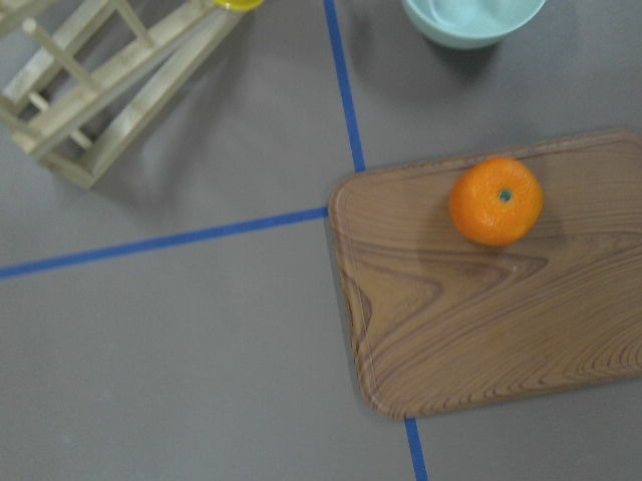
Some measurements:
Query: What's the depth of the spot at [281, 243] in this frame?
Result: 431mm
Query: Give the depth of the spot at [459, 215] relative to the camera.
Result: 383mm
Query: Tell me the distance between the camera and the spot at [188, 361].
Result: 419mm
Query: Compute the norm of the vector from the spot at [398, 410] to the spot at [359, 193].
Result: 193mm
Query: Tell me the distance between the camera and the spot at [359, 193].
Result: 423mm
